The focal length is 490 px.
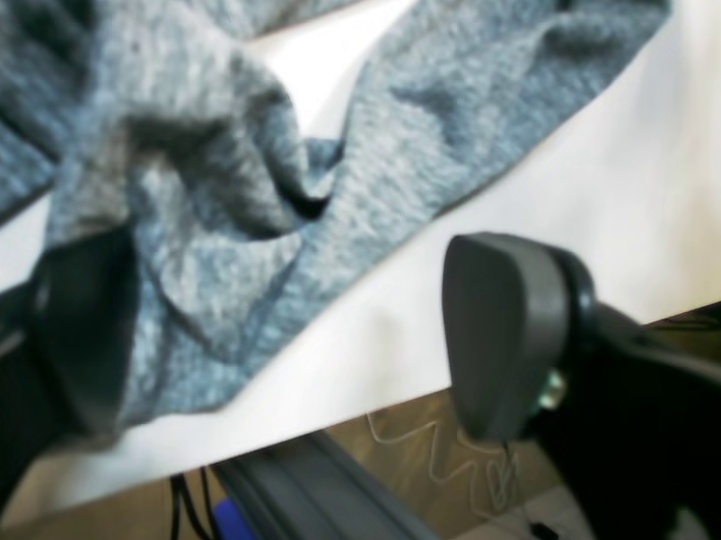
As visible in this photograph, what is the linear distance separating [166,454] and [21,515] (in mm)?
35

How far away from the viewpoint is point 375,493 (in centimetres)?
25.4

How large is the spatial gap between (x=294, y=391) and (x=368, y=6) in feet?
0.334

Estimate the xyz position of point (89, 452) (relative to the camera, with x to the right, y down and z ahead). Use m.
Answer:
(-0.066, 0.045, 0.110)

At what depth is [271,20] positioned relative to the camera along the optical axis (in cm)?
10.6

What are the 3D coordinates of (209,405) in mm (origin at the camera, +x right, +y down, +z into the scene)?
(-40, 36, 124)

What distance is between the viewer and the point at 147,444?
118 millimetres

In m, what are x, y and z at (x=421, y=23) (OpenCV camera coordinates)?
(0.014, -0.060, 0.126)

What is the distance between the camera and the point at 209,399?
0.123 metres

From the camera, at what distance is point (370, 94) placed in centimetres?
12.5

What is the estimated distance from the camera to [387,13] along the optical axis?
12.3 centimetres

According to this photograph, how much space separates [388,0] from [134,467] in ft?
0.435

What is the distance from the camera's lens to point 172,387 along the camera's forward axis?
11.8 centimetres

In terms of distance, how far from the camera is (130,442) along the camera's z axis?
4.55 inches

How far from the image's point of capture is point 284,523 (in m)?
0.243
